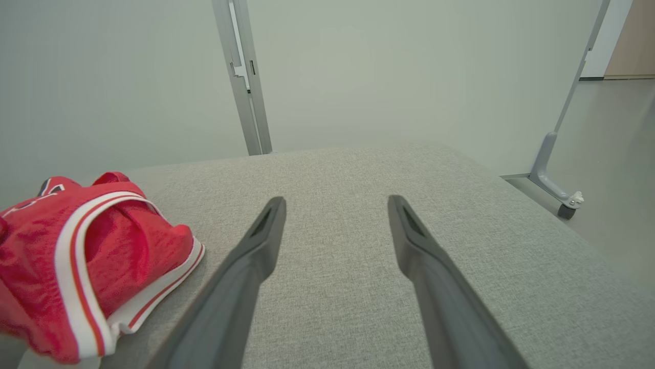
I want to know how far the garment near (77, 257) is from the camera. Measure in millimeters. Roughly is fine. 160 millimeters
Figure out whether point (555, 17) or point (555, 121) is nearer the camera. point (555, 17)
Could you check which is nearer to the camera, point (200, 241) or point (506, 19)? point (200, 241)
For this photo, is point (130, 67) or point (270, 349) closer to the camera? point (270, 349)
